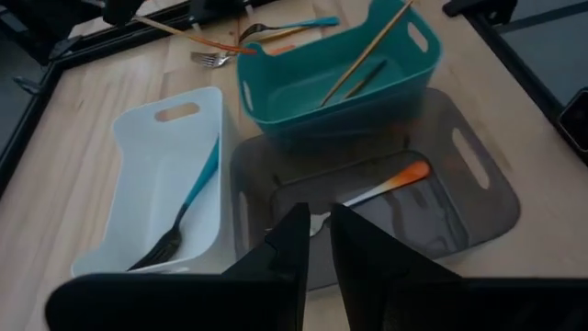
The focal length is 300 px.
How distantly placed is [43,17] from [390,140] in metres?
3.419

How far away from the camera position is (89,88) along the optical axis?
558 millimetres

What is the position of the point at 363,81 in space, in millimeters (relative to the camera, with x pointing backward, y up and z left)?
(-381, 111, -87)

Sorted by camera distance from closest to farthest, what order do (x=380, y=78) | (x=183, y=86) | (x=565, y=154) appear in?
(x=565, y=154) < (x=380, y=78) < (x=183, y=86)

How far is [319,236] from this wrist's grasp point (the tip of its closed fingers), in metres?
0.185

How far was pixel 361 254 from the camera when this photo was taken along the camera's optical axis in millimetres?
71

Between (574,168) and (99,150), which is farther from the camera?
(99,150)

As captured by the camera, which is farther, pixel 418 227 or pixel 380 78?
pixel 380 78

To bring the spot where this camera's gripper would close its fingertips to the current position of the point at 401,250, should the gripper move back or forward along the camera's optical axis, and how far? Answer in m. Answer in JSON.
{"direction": "back", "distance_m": 0.040}

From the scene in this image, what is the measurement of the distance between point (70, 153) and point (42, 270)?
0.640ft

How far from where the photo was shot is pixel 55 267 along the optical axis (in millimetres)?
339

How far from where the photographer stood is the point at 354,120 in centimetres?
30.0

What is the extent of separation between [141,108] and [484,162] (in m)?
0.348

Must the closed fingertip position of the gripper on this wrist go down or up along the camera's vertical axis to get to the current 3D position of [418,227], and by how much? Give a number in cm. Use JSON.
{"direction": "down", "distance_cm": 3.5}

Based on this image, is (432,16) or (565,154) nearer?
(565,154)

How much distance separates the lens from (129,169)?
345 millimetres

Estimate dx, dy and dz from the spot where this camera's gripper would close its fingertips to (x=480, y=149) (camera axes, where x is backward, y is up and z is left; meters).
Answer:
(-0.113, 0.033, -0.129)

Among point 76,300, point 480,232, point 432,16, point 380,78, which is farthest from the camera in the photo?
point 432,16

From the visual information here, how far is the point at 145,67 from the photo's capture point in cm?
54.9

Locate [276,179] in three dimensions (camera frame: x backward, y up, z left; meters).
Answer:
(-0.326, -0.012, 0.022)

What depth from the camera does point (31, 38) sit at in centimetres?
266.7

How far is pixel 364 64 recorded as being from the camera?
1.312ft

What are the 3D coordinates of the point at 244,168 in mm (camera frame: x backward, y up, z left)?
(-282, 0, 48)

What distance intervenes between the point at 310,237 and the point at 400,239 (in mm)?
82

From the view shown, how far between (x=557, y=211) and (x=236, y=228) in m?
0.271

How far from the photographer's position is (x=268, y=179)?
12.59 inches

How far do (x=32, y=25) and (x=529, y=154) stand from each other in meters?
3.597
